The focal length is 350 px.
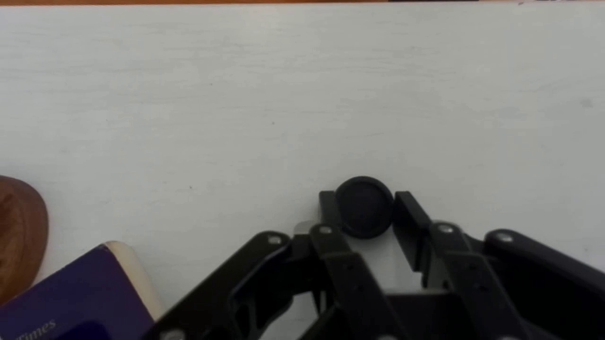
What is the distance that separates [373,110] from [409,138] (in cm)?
2.5

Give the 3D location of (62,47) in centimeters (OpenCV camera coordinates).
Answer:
(-12.9, -6.6, 18.6)

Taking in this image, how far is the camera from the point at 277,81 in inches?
7.42

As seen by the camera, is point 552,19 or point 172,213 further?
point 552,19

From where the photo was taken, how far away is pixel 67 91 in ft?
0.595

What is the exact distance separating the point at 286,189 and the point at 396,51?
0.100 m

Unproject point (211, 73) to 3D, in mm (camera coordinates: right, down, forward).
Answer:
(-50, -53, 187)

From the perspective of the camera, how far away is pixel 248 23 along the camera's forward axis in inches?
7.63

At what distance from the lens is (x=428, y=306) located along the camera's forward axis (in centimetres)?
9.2

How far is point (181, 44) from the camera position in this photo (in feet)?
0.621

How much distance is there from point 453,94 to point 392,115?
37 millimetres

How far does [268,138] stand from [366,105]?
0.185ft

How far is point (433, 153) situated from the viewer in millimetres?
185

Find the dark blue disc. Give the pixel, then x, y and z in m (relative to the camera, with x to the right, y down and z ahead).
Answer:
(364, 206), at (0.030, 0.017, 0.171)

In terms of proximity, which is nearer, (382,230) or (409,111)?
(382,230)

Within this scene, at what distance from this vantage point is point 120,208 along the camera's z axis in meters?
0.172

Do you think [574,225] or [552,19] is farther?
[552,19]

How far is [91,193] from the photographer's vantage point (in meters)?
0.172
